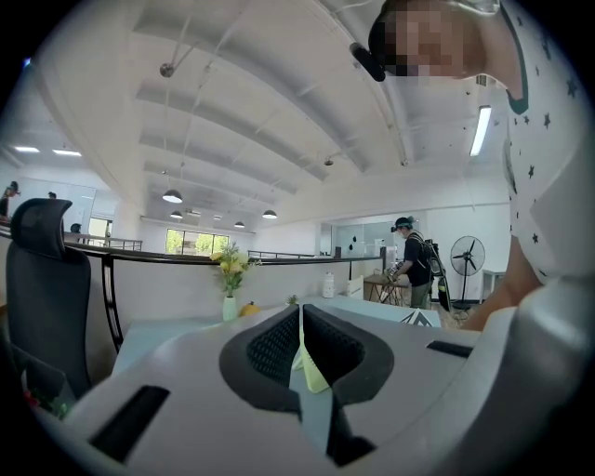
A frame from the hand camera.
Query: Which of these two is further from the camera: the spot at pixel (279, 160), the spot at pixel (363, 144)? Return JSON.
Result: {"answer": "spot at pixel (279, 160)"}
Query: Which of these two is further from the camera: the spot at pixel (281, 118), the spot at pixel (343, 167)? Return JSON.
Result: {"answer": "spot at pixel (343, 167)"}
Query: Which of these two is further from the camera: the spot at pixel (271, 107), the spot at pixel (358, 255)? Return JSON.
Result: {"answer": "spot at pixel (358, 255)"}
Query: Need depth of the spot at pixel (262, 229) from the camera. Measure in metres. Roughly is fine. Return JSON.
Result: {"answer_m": 6.3}
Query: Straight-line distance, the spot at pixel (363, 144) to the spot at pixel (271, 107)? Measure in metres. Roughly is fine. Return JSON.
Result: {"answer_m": 2.2}
